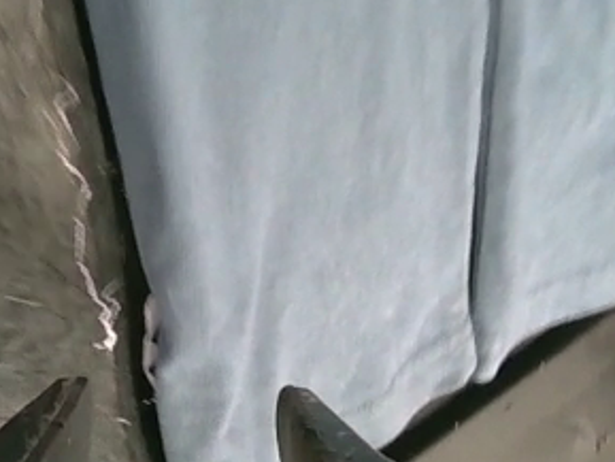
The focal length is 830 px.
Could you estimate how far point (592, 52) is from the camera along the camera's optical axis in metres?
0.301

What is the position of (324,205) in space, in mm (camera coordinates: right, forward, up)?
(4, 240, 7)

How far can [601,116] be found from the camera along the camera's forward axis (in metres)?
0.320

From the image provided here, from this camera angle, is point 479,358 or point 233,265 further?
point 479,358

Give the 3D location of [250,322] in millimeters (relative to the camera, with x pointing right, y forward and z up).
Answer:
(-16, 227, -25)

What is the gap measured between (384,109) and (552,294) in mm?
133

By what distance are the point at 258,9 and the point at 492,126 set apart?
10.7 centimetres

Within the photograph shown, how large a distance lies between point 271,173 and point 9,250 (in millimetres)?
73

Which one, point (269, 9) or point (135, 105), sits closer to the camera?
point (135, 105)

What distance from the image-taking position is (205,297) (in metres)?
0.208

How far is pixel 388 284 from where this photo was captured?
0.894ft

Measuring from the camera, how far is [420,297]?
28.6cm

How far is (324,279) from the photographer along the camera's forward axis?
25.1cm

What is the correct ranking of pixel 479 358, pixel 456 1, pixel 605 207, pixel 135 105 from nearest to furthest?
1. pixel 135 105
2. pixel 456 1
3. pixel 479 358
4. pixel 605 207

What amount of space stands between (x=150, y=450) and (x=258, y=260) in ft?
0.205

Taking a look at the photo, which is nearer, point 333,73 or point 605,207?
point 333,73

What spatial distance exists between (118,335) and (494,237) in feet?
0.472

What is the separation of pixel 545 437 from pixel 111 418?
26.2cm

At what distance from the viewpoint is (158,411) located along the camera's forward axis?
0.217m

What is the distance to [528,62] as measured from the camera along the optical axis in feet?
0.914

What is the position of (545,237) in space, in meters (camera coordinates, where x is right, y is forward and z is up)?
(0.087, 0.323, -0.003)

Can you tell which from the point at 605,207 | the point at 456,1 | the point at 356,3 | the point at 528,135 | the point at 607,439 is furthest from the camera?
the point at 607,439

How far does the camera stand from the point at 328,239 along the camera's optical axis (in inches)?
9.71
